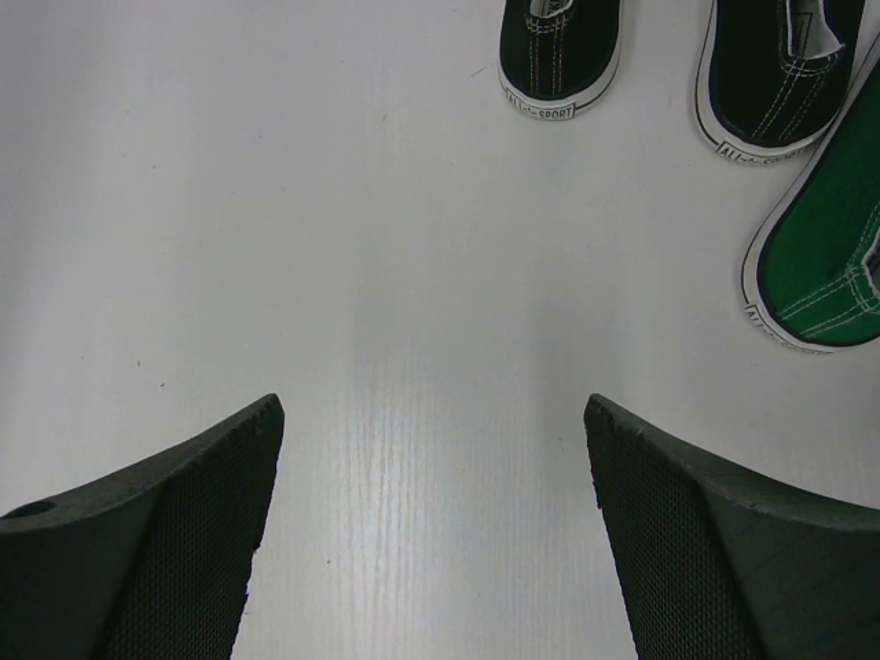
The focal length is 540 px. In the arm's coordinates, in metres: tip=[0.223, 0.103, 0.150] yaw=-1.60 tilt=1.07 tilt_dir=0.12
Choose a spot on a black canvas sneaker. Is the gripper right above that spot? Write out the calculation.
Black canvas sneaker: pixel (560, 44)
Spot straight below the gripper: (502, 418)
Offset right in the image ≈ 0.040 m
Offset up in the image ≈ 0.166 m
Image right, in the arm's axes = (cos(yaw), sin(yaw)) = (cos(-1.60), sin(-1.60)) = (-0.029, -1.000)
Image up, in the arm's axes = (-sin(yaw), cos(yaw)) = (1.000, -0.029)
Move = offset right × image right + offset up × image up = 0.040 × (-0.029, -1.000) + 0.166 × (1.000, -0.029) = (0.165, -0.045) m
Target = tip + move = (0.223, 0.103) + (0.165, -0.045) = (0.388, 0.058) m
Distance to move = √(0.165² + (-0.045)²) = 0.171 m
Lined up (within 0.02 m)? 0.171 ≥ 0.02, so no
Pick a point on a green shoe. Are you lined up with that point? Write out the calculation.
Green shoe: pixel (811, 267)
Spot straight below the gripper: (502, 418)
Offset right in the image ≈ 0.132 m
Offset up in the image ≈ 0.056 m
Image right, in the arm's axes = (cos(yaw), sin(yaw)) = (cos(-1.60), sin(-1.60)) = (-0.029, -1.000)
Image up, in the arm's axes = (-sin(yaw), cos(yaw)) = (1.000, -0.029)
Move = offset right × image right + offset up × image up = 0.132 × (-0.029, -1.000) + 0.056 × (1.000, -0.029) = (0.052, -0.134) m
Target = tip + move = (0.223, 0.103) + (0.052, -0.134) = (0.275, -0.031) m
Distance to move = √(0.052² + (-0.134)²) = 0.144 m
Lined up (within 0.02 m)? 0.144 ≥ 0.02, so no
